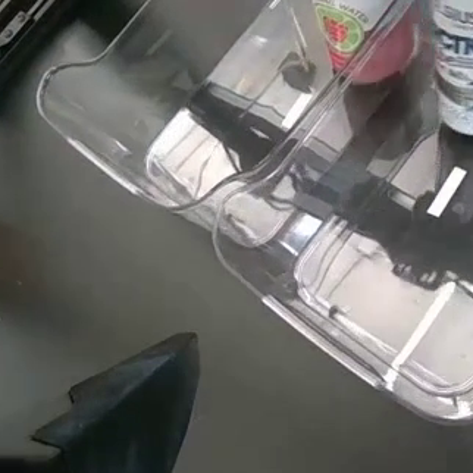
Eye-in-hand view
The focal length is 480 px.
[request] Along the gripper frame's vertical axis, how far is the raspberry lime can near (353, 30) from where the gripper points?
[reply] Up by 0.092 m
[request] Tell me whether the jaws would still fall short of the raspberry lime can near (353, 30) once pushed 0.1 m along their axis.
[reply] Yes
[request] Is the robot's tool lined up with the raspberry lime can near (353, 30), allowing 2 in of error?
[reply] No
